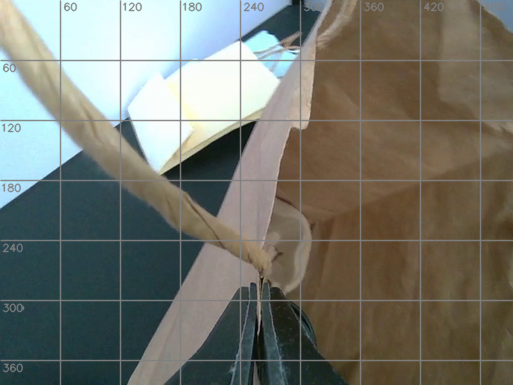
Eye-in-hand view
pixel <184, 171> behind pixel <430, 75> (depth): 15.5 inches.
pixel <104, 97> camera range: 23.6 inches.
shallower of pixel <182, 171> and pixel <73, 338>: Pixel <73, 338>.
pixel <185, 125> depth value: 20.1 inches.
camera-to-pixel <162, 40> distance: 24.6 inches.
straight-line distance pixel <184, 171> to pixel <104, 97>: 9.3 inches.
